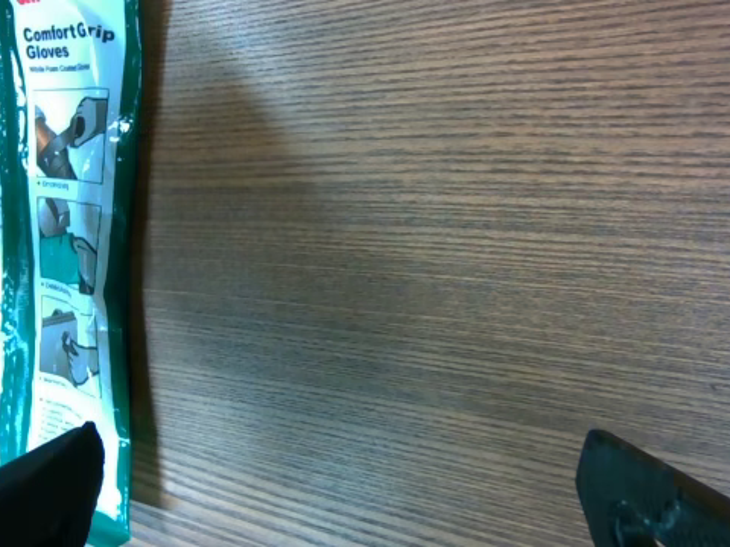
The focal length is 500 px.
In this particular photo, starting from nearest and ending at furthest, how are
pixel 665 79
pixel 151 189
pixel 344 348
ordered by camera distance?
pixel 665 79 → pixel 344 348 → pixel 151 189

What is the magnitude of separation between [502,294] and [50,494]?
0.135m

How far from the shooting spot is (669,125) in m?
0.145

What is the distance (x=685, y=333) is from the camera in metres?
0.150

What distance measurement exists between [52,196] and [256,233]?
0.331 feet

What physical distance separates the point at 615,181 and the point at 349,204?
8.6cm

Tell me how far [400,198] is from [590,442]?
0.103 meters

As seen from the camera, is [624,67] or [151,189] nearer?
[624,67]

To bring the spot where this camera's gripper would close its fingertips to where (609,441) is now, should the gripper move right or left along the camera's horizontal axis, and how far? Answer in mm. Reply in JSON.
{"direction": "right", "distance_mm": 48}

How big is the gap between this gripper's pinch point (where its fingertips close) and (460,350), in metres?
0.088

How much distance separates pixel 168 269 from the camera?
8.34 inches

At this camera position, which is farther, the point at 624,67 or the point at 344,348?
the point at 344,348

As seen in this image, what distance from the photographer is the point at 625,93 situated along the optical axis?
0.483 ft

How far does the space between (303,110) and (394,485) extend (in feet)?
0.478

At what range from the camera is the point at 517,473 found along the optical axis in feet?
0.564

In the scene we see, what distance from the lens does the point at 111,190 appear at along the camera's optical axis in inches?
7.97

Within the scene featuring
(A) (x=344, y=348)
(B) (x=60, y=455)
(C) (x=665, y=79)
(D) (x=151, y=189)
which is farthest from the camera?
(D) (x=151, y=189)

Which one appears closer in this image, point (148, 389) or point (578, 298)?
point (578, 298)

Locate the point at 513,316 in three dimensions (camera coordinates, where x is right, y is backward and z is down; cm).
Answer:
(4.9, -16.6, 1.4)

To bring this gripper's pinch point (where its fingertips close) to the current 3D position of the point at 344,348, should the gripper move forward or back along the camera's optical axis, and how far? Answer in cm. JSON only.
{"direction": "forward", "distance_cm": 9.3}

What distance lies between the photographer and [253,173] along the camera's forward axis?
7.56 inches

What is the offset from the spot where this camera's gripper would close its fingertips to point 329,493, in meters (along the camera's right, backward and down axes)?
(-0.010, -0.104, 0.054)

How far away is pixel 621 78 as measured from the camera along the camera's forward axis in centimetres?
14.7

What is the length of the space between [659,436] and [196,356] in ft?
0.572

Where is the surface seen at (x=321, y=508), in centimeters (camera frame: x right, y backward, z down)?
(-1.8, -20.1, 9.6)

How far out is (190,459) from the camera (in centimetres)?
22.1

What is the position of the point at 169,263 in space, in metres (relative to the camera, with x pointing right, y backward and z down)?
(-0.086, -0.211, -0.004)
